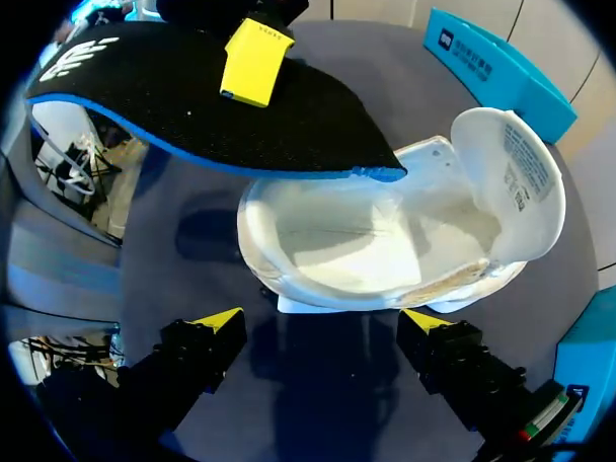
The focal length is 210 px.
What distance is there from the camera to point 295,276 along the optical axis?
9.7 cm

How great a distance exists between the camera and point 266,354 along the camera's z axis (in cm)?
17.3

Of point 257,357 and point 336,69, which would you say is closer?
point 257,357

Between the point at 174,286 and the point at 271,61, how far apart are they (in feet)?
0.762

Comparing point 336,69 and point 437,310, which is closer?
point 437,310

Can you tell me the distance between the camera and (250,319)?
0.185 metres

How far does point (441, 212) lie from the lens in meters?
0.146

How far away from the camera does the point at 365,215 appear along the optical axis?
6.27 inches

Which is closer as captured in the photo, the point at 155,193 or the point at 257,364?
the point at 257,364

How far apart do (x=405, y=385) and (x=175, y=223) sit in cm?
31.0

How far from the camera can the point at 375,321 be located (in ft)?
0.571

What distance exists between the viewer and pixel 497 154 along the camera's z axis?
0.227 feet

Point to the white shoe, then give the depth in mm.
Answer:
(389, 240), 169 mm

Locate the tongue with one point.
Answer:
[516,188]

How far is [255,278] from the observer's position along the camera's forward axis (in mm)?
198

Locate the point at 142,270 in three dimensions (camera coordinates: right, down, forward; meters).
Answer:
(-0.216, 0.049, 0.212)

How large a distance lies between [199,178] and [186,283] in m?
0.132

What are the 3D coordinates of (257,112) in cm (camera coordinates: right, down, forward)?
(-2.0, -4.5, 7.1)

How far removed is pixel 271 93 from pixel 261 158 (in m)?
0.030
